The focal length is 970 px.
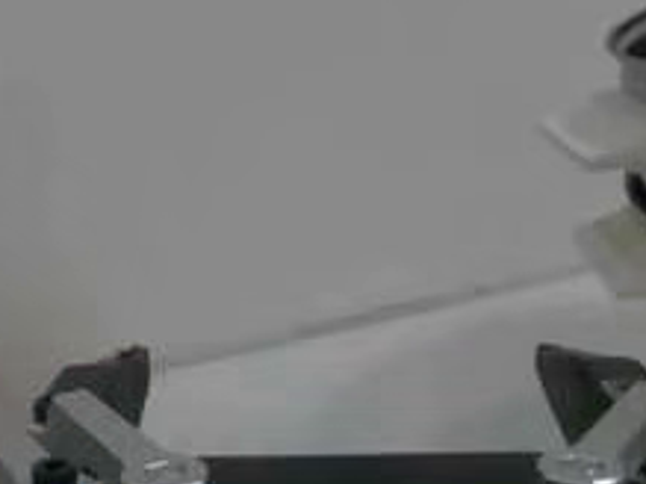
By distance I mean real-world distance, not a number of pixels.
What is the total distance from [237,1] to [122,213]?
0.590 feet

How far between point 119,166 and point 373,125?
190 mm

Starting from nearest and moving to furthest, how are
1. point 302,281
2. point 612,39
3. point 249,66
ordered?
point 612,39 < point 249,66 < point 302,281

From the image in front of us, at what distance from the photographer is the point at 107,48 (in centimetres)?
67.7

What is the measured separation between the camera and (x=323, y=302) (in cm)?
76.6

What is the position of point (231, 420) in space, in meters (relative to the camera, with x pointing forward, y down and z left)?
(0.678, 0.120, 0.063)

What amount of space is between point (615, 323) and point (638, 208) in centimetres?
25.4

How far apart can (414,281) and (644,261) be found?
1.150 ft

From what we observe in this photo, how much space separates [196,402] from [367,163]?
0.21 metres

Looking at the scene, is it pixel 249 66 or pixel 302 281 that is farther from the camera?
pixel 302 281

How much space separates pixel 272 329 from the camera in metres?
0.77

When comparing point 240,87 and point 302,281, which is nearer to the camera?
point 240,87

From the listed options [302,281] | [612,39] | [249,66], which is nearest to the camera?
[612,39]

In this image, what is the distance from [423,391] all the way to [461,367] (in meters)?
0.04

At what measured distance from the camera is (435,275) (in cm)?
76.7

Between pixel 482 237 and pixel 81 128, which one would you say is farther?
pixel 482 237

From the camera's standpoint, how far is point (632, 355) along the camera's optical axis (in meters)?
0.63

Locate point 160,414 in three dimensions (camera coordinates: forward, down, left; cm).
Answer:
(70.9, 12.2, 11.7)

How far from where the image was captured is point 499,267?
0.77 m

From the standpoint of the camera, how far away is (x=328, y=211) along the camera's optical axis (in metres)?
0.74

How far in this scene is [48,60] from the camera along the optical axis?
675mm

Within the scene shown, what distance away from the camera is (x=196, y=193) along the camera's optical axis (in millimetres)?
723

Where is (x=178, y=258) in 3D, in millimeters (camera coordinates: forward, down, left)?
(740, 11, 110)
